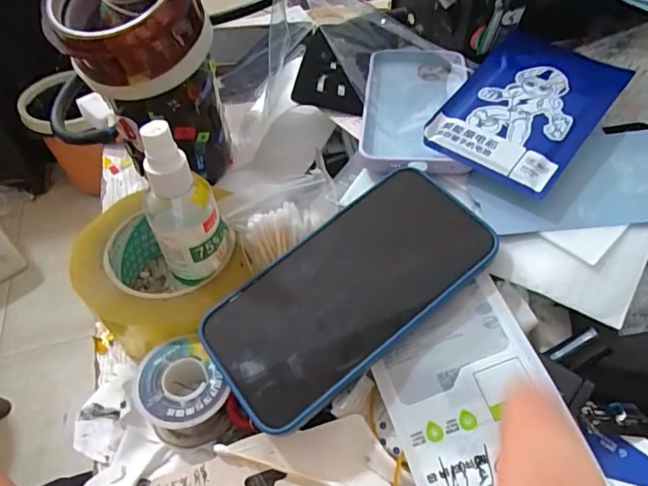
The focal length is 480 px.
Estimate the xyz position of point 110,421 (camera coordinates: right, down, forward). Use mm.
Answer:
(-127, 105, 286)

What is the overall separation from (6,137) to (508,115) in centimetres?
141.6

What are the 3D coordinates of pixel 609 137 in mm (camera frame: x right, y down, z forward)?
(186, -69, 315)

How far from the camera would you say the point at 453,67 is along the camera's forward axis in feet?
1.284

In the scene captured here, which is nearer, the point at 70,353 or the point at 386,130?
the point at 386,130

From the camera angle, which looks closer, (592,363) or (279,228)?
(592,363)

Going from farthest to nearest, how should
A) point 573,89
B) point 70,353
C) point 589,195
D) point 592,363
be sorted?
point 70,353 > point 573,89 > point 589,195 > point 592,363

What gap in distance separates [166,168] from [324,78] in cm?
18.6

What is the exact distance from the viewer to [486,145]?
29.5 cm

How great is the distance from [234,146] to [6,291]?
114.1 centimetres

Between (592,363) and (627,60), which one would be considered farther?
(627,60)

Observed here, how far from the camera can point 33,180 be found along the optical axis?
139.4 cm

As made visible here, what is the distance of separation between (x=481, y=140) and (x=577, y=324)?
12.0 cm

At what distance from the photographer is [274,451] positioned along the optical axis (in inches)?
9.97

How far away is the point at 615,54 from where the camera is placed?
1.089ft

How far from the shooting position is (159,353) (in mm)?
276

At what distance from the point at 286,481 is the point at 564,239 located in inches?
7.85

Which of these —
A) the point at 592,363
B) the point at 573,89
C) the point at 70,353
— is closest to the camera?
the point at 592,363

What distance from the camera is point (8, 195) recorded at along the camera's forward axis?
1449 millimetres

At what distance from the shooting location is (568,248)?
269 millimetres

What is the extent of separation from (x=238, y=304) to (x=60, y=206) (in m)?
1.430

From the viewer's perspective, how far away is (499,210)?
287mm

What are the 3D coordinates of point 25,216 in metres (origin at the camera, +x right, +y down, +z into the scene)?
(-0.905, -0.081, 1.468)
